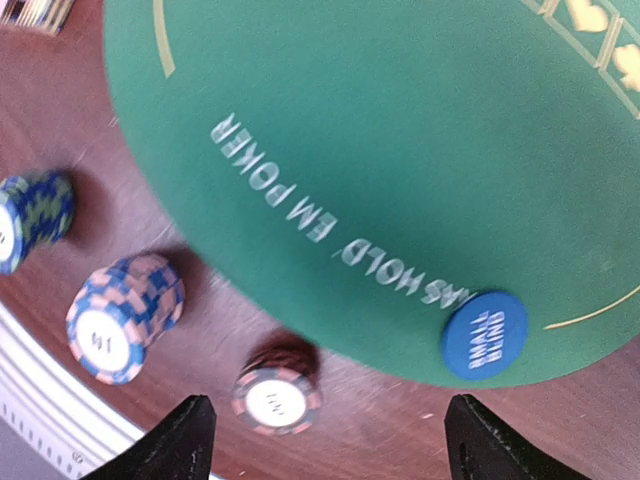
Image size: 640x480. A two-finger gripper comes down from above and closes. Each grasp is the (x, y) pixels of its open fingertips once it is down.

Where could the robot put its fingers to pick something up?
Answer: [[221, 366], [340, 397]]

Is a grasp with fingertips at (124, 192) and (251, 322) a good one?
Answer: No

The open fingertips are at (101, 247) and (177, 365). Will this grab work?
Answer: Yes

